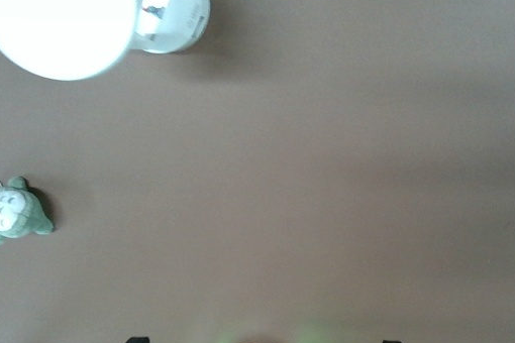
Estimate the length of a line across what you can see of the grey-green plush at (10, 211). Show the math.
Actual size ≈ 8.3 cm
Edge pixels: (4, 184), (16, 237)
Size in the image = sqrt((16 - 4)^2 + (237 - 184)^2) = 54 px
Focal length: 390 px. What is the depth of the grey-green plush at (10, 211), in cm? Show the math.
Distance from the camera = focal length * actual size / size in the image = 390 * 8.3 / 54 = 59.9 cm
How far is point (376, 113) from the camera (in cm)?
53.0
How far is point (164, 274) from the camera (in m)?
0.67
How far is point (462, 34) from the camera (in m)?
0.48
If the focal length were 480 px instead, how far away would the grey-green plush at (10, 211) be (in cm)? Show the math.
Distance from the camera = focal length * actual size / size in the image = 480 * 8.3 / 54 = 73.8 cm
